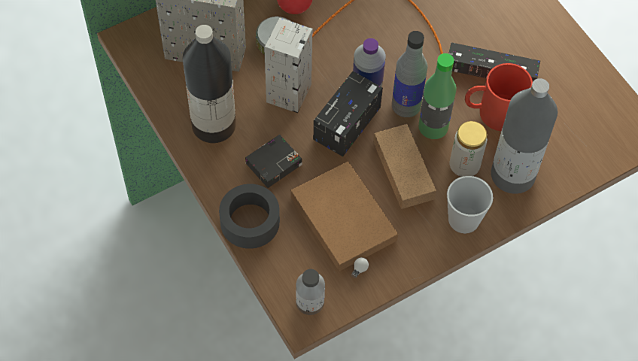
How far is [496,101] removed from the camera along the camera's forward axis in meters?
2.410

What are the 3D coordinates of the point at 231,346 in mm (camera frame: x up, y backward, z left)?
(-408, -3078, 216)

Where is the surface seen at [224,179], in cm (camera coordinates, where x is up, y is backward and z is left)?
(0.2, -242.6, 18.3)

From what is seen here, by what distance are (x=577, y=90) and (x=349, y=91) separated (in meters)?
0.476

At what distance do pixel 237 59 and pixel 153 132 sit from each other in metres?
0.593

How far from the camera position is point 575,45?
259.5 cm

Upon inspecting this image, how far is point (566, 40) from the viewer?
8.532 ft

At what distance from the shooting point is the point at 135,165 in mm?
3110

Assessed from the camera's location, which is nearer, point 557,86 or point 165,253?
point 557,86

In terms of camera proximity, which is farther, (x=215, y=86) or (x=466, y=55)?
(x=466, y=55)

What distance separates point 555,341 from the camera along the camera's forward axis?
3099 millimetres

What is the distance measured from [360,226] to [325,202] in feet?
0.270

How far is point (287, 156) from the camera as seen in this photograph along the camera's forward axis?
2423mm

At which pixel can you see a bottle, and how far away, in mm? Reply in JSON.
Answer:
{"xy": [410, 77], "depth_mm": 2381}

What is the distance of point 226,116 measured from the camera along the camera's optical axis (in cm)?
240.1

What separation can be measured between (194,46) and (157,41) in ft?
1.186

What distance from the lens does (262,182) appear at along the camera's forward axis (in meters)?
2.420
